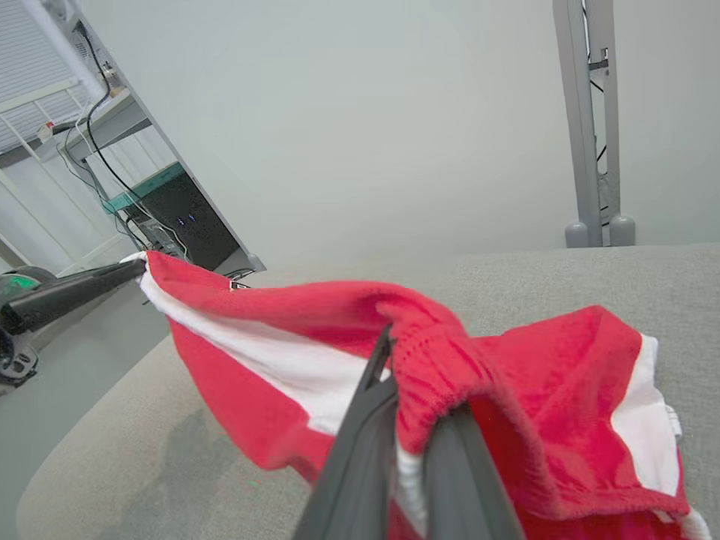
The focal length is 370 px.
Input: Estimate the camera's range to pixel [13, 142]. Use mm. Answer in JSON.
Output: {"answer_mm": 2037}
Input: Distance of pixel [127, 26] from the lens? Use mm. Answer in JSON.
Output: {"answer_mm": 889}
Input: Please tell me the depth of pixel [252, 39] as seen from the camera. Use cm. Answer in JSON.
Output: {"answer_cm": 75.3}
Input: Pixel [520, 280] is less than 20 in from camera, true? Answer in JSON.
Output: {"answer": true}
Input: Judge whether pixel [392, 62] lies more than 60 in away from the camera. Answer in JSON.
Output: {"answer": false}
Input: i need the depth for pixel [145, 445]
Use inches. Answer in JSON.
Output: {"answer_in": 16.0}
